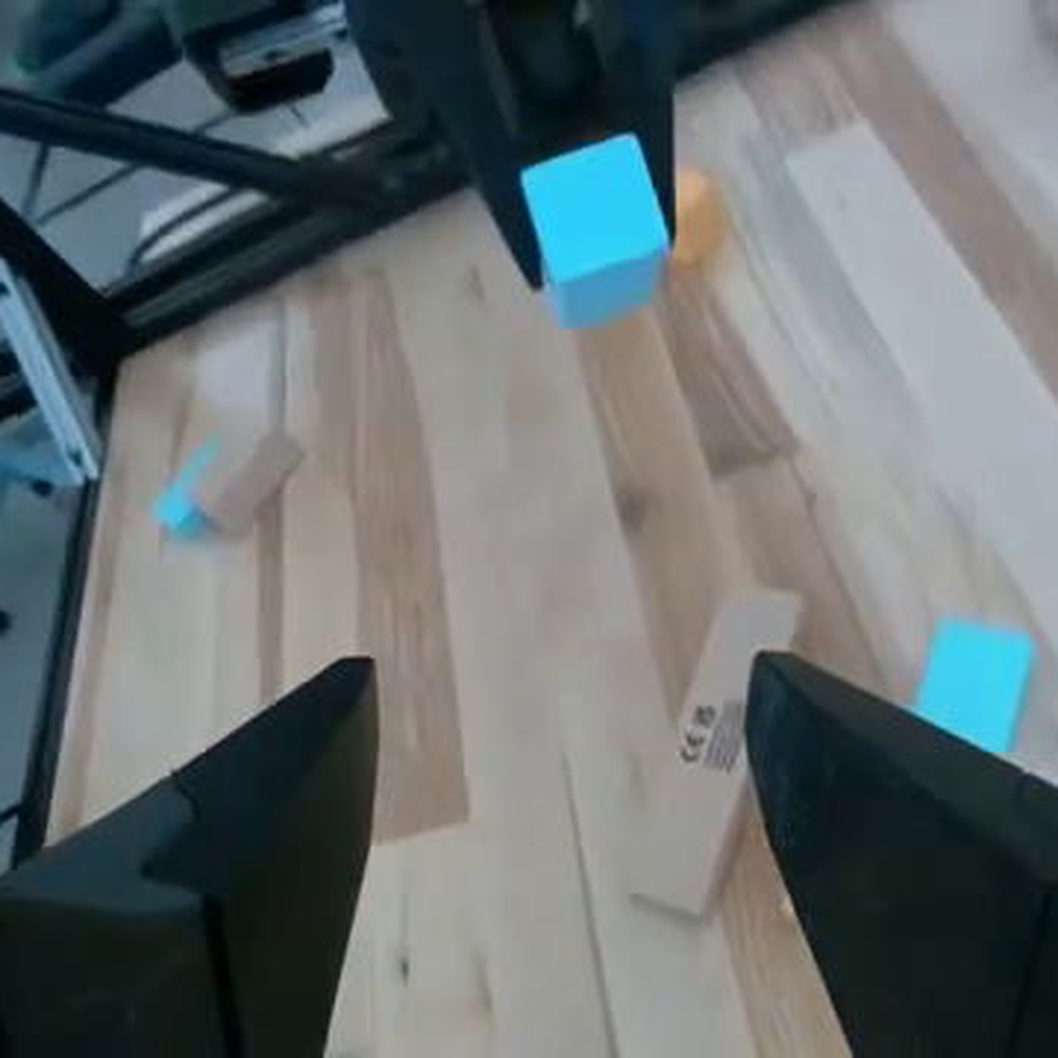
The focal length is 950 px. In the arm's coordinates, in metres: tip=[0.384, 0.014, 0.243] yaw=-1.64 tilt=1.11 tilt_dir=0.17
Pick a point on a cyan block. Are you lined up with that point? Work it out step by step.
Cyan block: at (592, 201)
Going straight down, the gripper lands: below the picture
Offset right in the picture ≈ 0.005 m
Offset up in the picture ≈ 0.152 m
Picture right, in the arm's axes = (cos(yaw), sin(yaw)) = (cos(-1.64), sin(-1.64)) = (-0.069, -0.998)
Picture up, in the arm's axes = (-sin(yaw), cos(yaw)) = (0.998, -0.069)
Move = offset right × picture right + offset up × picture up = 0.005 × (-0.069, -0.998) + 0.152 × (0.998, -0.069) = (0.151, -0.015) m
Goal = tip + move = (0.384, 0.014) + (0.151, -0.015) = (0.535, -0.001) m
Distance to move = √(0.151² + (-0.015)²) = 0.152 m
Lined up (within 0.02 m)? 0.152 ≥ 0.02, so no
